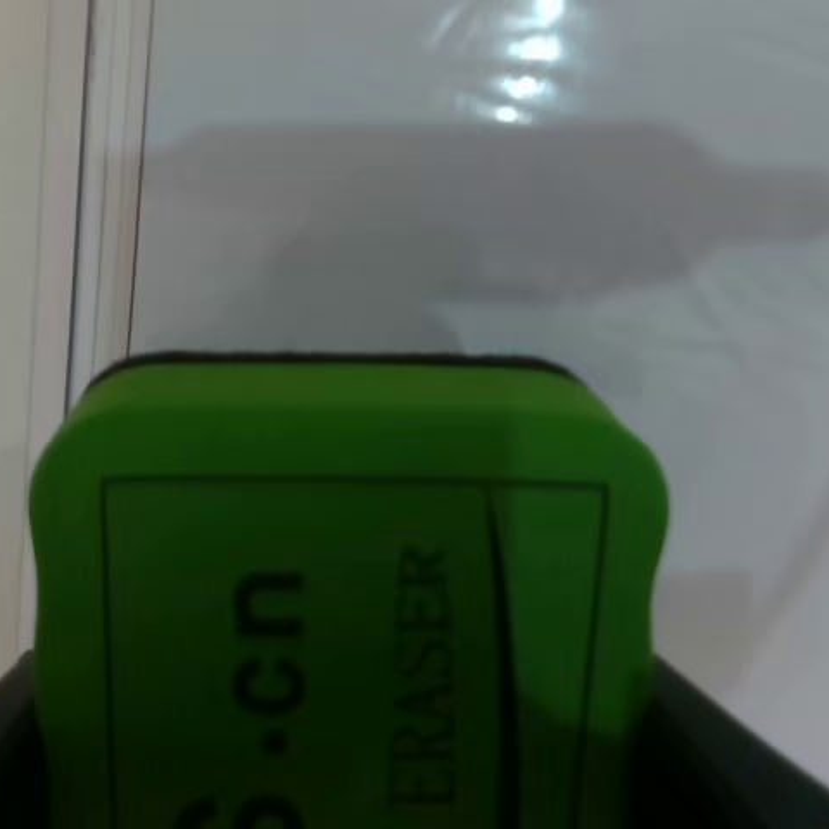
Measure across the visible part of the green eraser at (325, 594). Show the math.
Real size ≈ 5.9 cm
Opposite edges: (38, 594), (650, 594)
Size in the image = 650 − 38 = 612 px
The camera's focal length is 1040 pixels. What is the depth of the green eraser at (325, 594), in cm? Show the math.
Distance = focal length × real size ÷ size in the image = 1040 × 5.9 ÷ 612 = 10.0 cm
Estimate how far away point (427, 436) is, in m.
0.10
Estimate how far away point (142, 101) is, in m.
0.20
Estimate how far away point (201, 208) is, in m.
0.20
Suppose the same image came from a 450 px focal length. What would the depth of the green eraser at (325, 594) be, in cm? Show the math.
Distance = focal length × real size ÷ size in the image = 450 × 5.9 ÷ 612 = 4.3 cm
